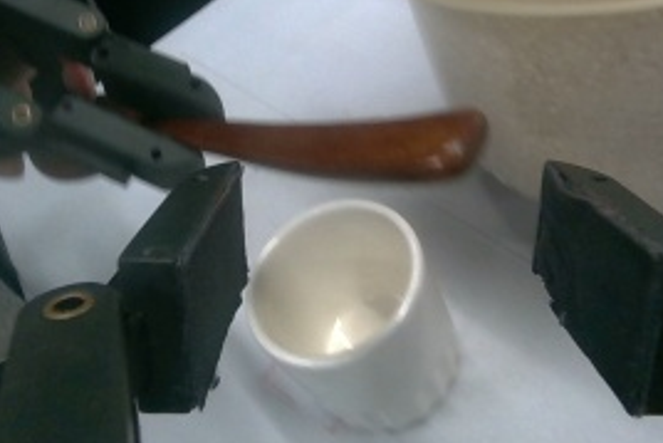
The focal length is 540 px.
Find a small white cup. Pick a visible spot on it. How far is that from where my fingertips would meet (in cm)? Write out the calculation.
Where the fingertips would meet: pixel (385, 201), depth ≈ 11.2 cm
Small white cup: pixel (350, 313), depth ≈ 23.0 cm
Ahead = object depth - fingertip depth = 23.0 - 11.2 = 11.8 cm
Right of the fingertips ≈ -0.6 cm
Down from the fingertips ≈ 5.5 cm
Distance = √(ahead² + right² + down²) = √(11.8² + (-0.6)² + 5.5²) = 13.0 cm
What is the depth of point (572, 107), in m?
0.168
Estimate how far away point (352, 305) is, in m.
0.230
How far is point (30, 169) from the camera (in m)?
0.433
